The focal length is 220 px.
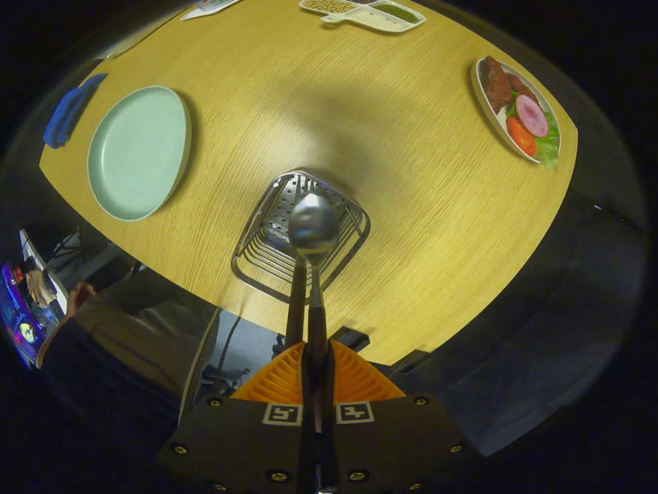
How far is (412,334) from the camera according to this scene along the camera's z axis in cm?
36.6

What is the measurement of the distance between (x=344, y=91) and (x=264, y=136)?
4.10 inches

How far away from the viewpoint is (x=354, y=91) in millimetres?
184

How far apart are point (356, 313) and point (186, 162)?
13.37 inches

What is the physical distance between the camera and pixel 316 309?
14.3 centimetres

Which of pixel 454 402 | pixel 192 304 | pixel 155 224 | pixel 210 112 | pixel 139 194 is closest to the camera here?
pixel 210 112

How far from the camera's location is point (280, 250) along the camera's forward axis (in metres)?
0.263

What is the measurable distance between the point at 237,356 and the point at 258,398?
1.461 meters

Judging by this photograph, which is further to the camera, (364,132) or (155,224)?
(155,224)

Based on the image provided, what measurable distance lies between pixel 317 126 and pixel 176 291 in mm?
516

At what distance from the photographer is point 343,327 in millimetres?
353

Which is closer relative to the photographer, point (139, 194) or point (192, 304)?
point (139, 194)

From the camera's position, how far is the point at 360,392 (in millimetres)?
78

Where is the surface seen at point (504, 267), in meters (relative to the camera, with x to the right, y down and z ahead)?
(0.293, 0.036, 0.290)

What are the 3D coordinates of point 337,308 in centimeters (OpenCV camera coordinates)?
(1.4, 10.7, 33.2)

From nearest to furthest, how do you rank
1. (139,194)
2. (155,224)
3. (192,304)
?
(139,194), (155,224), (192,304)

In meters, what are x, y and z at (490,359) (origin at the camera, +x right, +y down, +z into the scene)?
(0.321, 0.245, 0.299)

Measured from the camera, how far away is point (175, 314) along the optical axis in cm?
39.4

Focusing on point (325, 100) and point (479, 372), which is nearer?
point (325, 100)

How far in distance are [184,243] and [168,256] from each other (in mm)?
46

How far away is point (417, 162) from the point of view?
8.80 inches

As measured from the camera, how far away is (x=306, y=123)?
0.205m

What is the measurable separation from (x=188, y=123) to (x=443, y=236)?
34.3 centimetres
